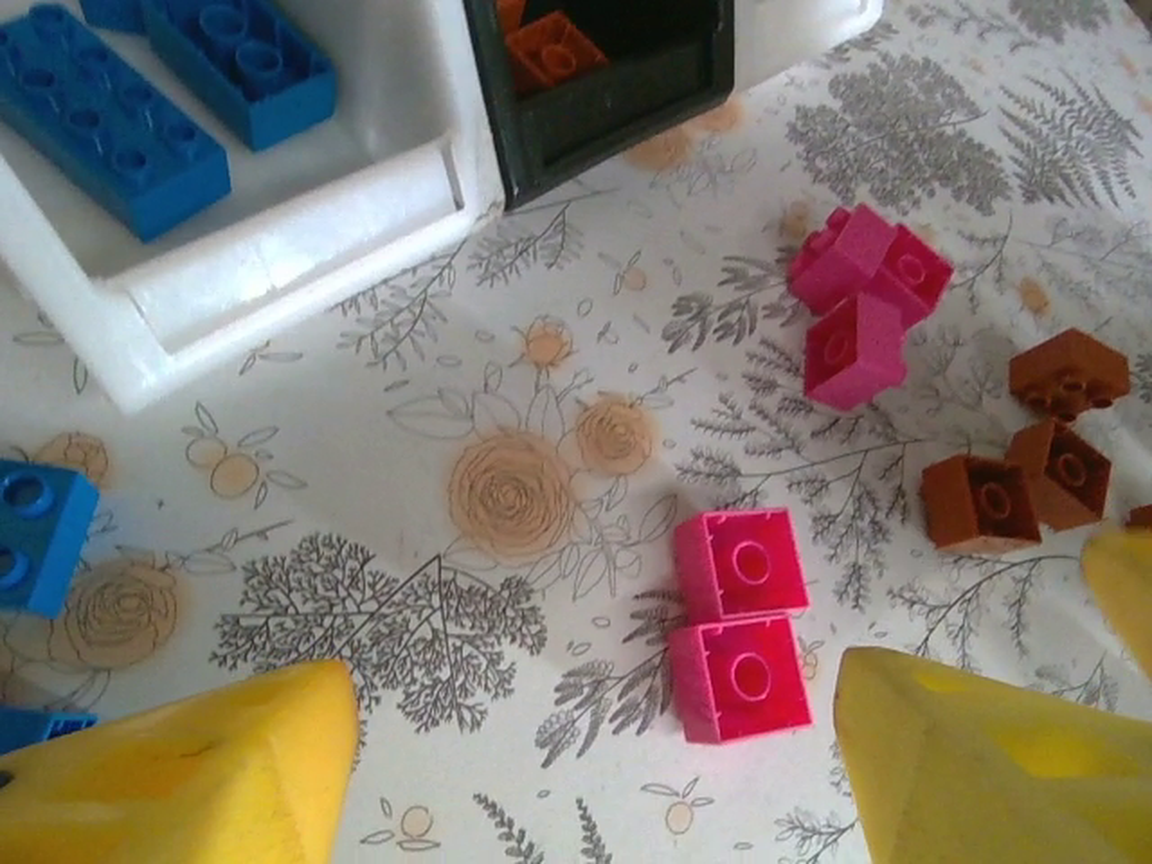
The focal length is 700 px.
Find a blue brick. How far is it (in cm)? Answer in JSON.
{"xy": [36, 531], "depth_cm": 15.3}
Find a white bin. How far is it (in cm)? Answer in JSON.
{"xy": [288, 234], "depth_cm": 17.4}
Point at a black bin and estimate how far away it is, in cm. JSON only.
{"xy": [612, 108], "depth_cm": 23.7}
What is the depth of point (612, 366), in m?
0.24
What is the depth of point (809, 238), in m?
0.28
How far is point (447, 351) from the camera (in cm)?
22.5
